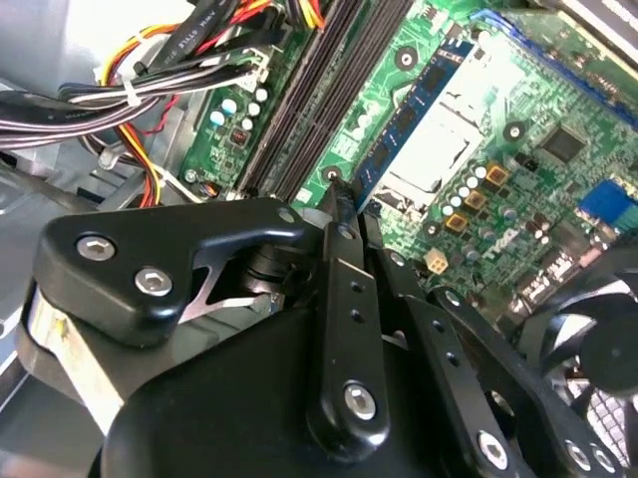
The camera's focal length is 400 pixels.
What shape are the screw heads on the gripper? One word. Round
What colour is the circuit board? The circuit board is green.
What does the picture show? A black robotic gripper reaches into an open computer case, with its fingertips at a memory module on a green circuit board.
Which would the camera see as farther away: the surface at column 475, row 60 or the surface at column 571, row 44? The surface at column 475, row 60 is the more distant one.
